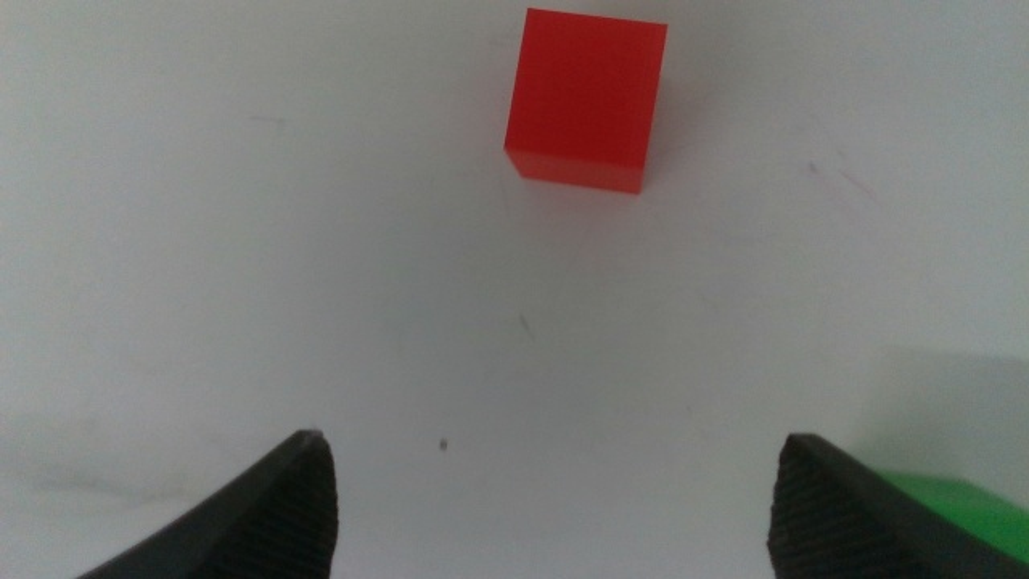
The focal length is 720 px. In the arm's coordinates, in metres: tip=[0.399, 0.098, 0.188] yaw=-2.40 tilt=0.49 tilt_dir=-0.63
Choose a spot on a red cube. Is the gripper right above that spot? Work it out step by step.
Red cube: at (584, 98)
Where the gripper would land: (576, 430)
Error right in the picture ≈ 0.006 m
Error up in the picture ≈ 0.113 m
Picture right, in the arm's axes = (cos(yaw), sin(yaw)) = (cos(-2.40), sin(-2.40)) = (-0.737, -0.675)
Picture up, in the arm's axes = (-sin(yaw), cos(yaw)) = (0.675, -0.737)
Move = error right × picture right + error up × picture up = 0.006 × (-0.737, -0.675) + 0.113 × (0.675, -0.737) = (0.072, -0.087) m
Goal = tip + move = (0.399, 0.098) + (0.072, -0.087) = (0.471, 0.011) m
Distance to move = √(0.072² + (-0.087)²) = 0.113 m
Lined up (within 0.02 m)? 0.113 ≥ 0.02, so no
